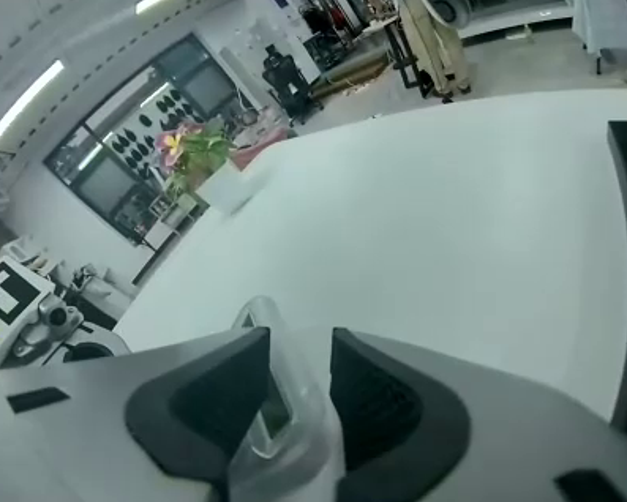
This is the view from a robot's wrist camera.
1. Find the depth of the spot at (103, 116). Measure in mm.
2723 millimetres.
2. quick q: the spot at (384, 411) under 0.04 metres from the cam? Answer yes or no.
No.
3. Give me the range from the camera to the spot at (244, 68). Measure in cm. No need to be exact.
335 centimetres.
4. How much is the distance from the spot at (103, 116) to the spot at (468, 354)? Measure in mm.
4919 millimetres.
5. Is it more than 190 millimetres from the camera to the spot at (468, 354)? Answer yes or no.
No.
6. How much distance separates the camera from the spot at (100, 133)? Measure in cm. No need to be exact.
279 centimetres.
